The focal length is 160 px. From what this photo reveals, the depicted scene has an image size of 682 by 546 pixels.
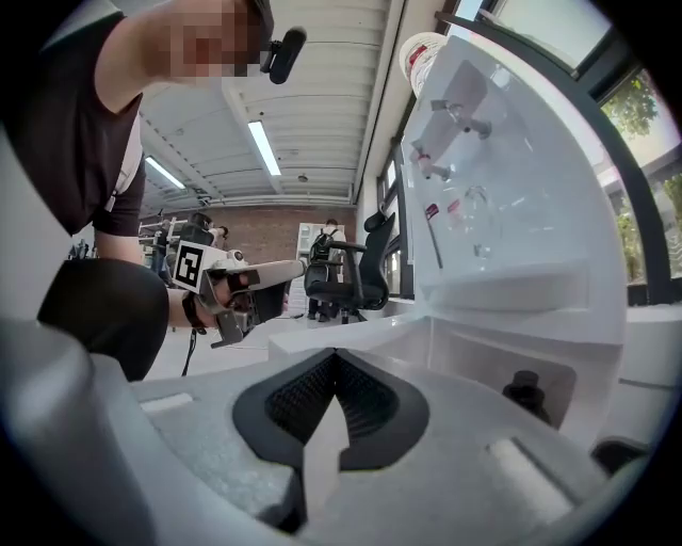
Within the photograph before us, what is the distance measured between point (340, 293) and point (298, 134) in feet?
9.083

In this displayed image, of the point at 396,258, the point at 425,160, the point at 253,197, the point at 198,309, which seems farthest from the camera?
the point at 253,197

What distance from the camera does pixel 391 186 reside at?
2.074 meters

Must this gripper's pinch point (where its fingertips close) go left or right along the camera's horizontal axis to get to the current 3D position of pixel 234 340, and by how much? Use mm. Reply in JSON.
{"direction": "left", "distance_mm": 141}

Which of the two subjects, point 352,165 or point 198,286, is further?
point 352,165

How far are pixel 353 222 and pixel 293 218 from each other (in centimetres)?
148.8

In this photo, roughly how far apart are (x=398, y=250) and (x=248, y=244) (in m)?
3.525

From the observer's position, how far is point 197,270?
6.89 inches

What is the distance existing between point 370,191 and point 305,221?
176.0cm

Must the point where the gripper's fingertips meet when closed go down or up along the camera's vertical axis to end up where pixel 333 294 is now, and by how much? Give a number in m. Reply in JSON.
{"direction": "down", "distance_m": 0.081}

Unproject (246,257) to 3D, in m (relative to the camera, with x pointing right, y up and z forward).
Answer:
(-2.287, 0.355, 3.704)

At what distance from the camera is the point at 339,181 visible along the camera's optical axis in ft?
11.264

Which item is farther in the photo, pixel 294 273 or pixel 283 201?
pixel 283 201

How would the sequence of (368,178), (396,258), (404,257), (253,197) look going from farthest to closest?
(253,197)
(368,178)
(396,258)
(404,257)

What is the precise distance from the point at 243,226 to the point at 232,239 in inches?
17.36

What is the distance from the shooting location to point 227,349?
90.1 centimetres

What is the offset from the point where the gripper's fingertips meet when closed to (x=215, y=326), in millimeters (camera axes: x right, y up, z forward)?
(-176, -30, 94)

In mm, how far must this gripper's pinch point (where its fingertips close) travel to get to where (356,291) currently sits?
813

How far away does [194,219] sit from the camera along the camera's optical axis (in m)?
1.371

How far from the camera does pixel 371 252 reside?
4.191 ft

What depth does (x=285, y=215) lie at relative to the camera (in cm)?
384.0

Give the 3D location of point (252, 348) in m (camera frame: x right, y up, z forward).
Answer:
(-0.604, -0.537, 0.989)

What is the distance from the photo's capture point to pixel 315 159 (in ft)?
9.000

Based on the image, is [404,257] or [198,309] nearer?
[198,309]

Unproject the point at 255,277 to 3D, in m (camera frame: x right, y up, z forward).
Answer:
(-0.106, -0.008, 0.192)

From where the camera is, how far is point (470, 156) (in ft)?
0.542

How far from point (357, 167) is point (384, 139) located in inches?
40.83
